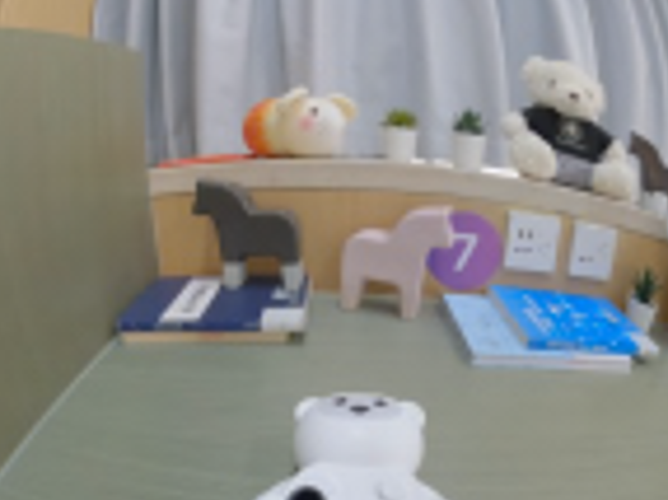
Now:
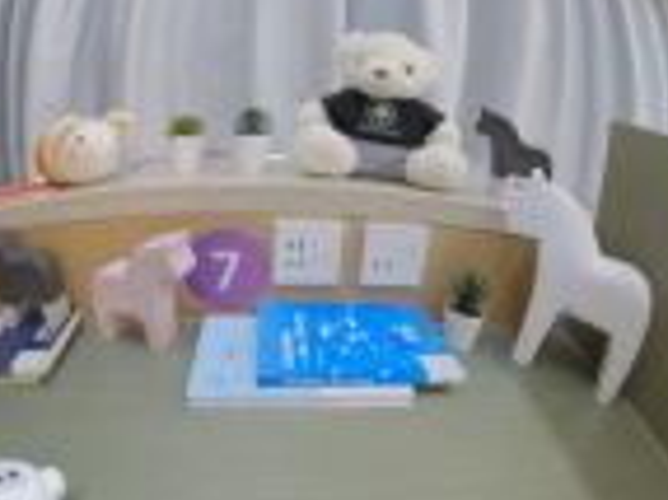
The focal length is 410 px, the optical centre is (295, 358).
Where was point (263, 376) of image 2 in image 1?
[532, 339]
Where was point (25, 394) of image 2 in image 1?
[271, 351]
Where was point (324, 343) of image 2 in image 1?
[561, 318]
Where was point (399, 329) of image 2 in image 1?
[602, 313]
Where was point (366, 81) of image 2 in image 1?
[561, 102]
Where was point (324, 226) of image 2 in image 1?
[546, 220]
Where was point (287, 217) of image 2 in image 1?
[517, 208]
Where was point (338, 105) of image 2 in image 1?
[537, 118]
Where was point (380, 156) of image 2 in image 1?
[573, 166]
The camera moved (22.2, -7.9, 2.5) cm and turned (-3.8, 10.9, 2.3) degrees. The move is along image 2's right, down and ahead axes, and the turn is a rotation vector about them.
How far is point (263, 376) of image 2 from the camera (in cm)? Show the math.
Same point in image 1: (532, 339)
Lens distortion: too large to triangulate
Estimated depth ≈ 43.4 cm
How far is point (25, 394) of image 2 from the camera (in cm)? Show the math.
Same point in image 1: (271, 351)
Lens distortion: too large to triangulate
Estimated depth ≈ 42.0 cm
